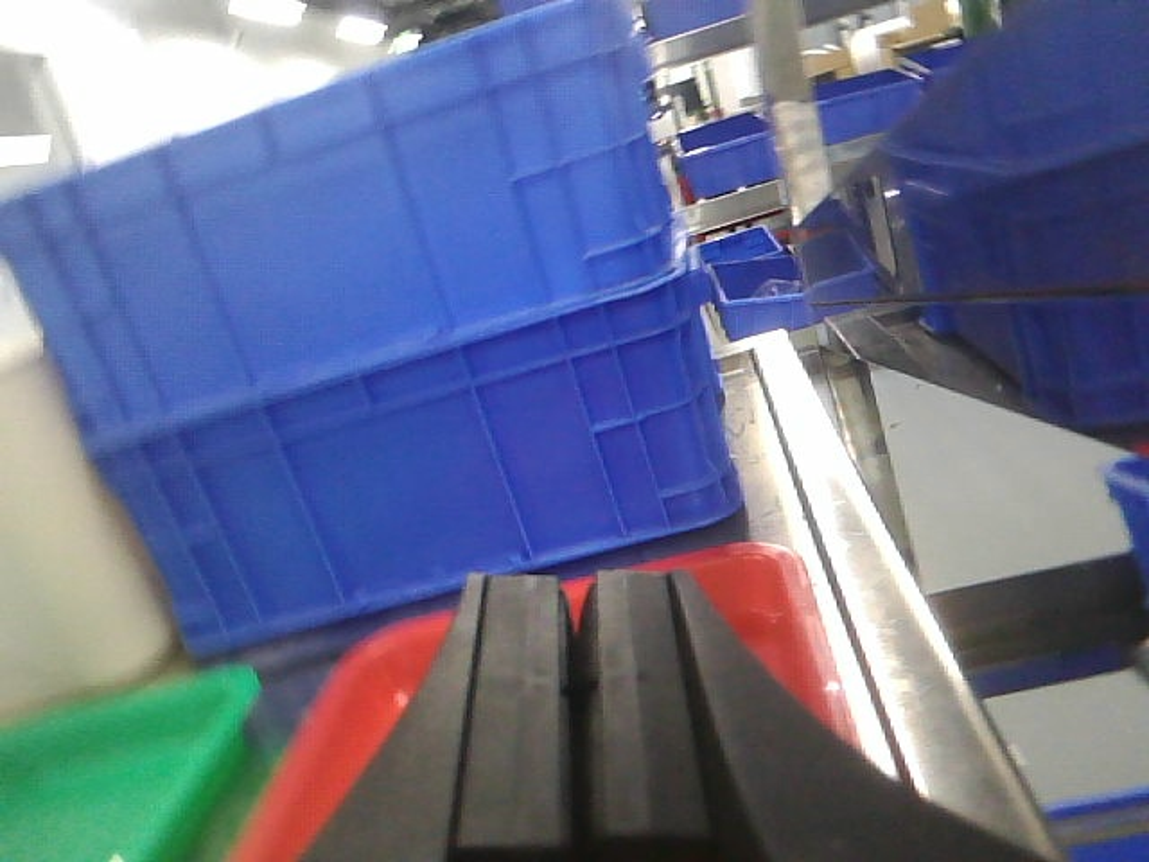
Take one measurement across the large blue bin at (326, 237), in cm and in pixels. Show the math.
True size ~ 40.4 cm
Edge pixels: (47, 337), (644, 124)
Size in pixels = sqrt((644 - 47)**2 + (337 - 124)**2) = 634 px
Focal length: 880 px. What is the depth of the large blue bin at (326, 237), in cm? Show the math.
Depth = focal length * true size / size in pixels = 880 * 40.4 / 634 = 56.1 cm
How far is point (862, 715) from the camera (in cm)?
34.6
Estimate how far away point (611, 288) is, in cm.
51.8
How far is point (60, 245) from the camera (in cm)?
55.3
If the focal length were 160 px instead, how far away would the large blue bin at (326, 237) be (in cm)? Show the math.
Depth = focal length * true size / size in pixels = 160 * 40.4 / 634 = 10.2 cm
